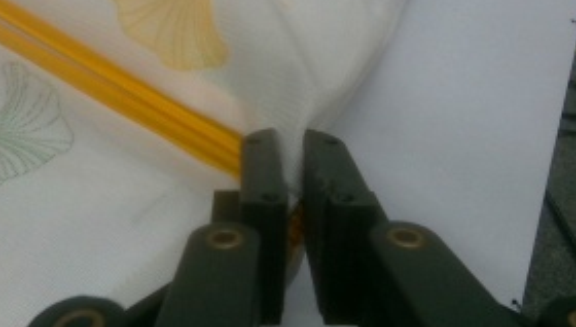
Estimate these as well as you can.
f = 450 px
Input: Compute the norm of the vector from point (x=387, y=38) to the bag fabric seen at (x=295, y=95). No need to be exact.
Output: About 6 centimeters.
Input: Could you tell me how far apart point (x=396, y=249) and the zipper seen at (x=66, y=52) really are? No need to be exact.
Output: 12 centimeters or so.
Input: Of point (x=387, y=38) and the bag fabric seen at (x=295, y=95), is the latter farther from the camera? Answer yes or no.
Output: No.
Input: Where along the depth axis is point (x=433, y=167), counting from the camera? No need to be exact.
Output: Depth: 15 centimeters.
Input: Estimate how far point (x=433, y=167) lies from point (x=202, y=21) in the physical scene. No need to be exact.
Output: About 9 centimeters.
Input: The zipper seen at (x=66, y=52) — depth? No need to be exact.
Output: I'd estimate 13 centimeters.
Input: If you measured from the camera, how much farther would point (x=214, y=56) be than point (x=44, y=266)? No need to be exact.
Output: 3 centimeters behind.
